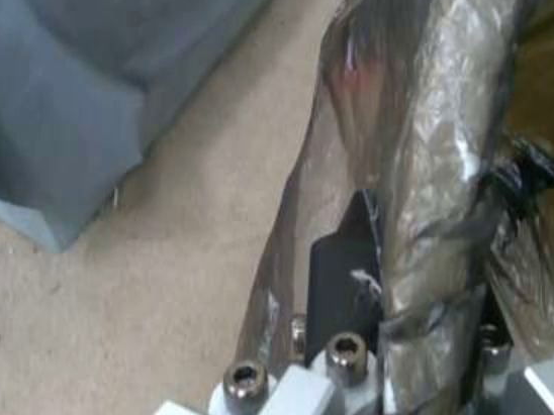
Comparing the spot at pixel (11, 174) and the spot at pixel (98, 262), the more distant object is the spot at pixel (98, 262).
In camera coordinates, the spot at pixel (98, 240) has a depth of 0.606 m.
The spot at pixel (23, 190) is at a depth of 0.462 m.
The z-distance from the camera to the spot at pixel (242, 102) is 0.726 m.
